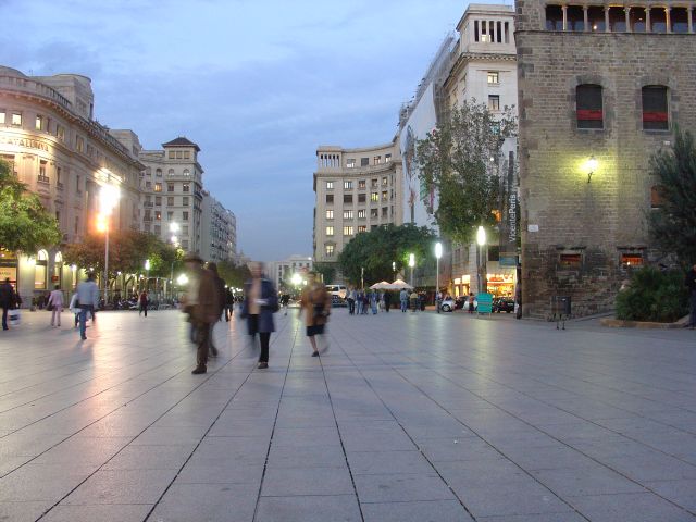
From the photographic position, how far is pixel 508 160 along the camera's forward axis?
36.9 meters

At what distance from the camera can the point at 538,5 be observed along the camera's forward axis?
96.7 ft

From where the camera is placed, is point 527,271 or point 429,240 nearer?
point 527,271

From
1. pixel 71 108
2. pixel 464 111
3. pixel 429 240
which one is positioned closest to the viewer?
pixel 464 111

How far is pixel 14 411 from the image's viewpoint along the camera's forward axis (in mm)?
6797

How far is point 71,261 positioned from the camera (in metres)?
55.0

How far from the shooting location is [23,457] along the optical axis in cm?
488

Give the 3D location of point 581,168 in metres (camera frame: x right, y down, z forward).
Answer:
(10.19, -4.06, 29.11)

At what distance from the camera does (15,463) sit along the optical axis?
468 centimetres

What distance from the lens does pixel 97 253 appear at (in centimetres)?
5447

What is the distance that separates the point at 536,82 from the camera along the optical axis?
1149 inches

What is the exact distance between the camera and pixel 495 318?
33.3 m

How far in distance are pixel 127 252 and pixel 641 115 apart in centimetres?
4211

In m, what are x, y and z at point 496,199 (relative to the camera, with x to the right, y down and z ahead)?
(8.80, -3.64, 39.50)

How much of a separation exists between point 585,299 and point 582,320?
3.09 m

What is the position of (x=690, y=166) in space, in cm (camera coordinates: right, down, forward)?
(1153, -317, 2247)

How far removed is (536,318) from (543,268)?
2.21 metres

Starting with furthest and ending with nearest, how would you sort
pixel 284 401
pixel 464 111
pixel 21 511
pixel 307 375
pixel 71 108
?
pixel 71 108
pixel 464 111
pixel 307 375
pixel 284 401
pixel 21 511

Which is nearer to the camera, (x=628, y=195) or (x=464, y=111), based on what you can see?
(x=628, y=195)

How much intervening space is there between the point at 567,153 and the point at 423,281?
150 feet

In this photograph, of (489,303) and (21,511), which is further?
(489,303)

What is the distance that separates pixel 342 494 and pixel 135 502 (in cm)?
119

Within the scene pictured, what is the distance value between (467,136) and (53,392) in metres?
33.7
